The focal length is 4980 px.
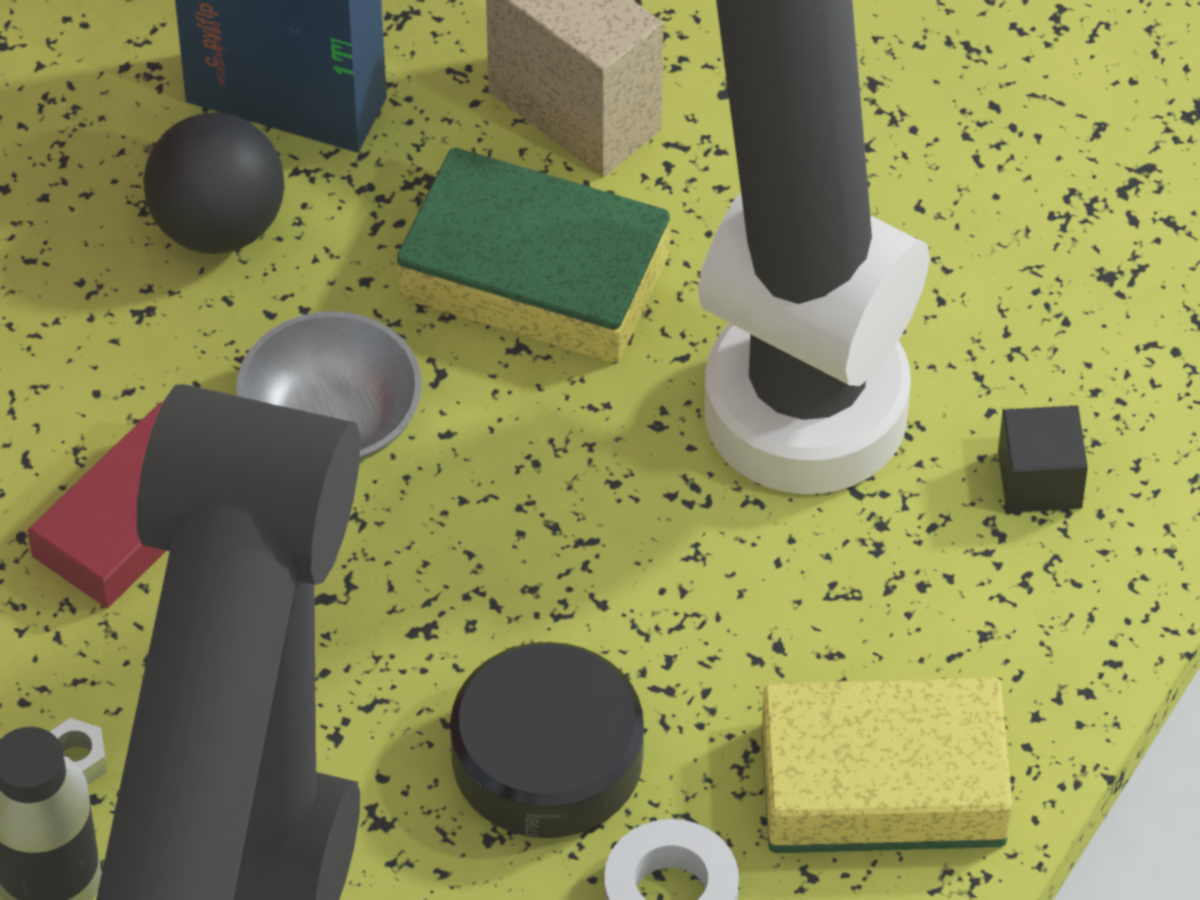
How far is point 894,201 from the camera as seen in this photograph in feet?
7.828

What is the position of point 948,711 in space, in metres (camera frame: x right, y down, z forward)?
(0.153, 0.115, 2.179)

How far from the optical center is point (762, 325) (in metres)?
2.210

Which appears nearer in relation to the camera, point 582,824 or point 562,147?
point 582,824

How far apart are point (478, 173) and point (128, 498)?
240 mm

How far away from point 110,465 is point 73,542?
45 millimetres

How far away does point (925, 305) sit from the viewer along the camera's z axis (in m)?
2.350

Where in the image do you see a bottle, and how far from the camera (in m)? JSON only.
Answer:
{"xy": [44, 821], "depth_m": 2.097}

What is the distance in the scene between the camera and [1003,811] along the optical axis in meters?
2.153

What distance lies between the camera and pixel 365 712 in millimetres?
2219

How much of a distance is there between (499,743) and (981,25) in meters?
0.496

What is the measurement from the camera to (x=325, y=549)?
71.00 inches

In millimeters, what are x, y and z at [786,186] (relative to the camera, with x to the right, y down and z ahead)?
(79, -111, 2101)

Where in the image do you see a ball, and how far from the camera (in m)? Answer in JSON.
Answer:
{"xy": [213, 183], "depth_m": 2.317}

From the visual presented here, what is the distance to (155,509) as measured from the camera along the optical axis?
1787mm

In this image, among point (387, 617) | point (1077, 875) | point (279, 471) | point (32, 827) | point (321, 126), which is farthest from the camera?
point (1077, 875)

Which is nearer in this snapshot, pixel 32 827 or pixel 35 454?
pixel 32 827

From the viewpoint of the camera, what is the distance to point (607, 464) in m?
2.297

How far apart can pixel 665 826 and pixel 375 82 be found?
43.4cm
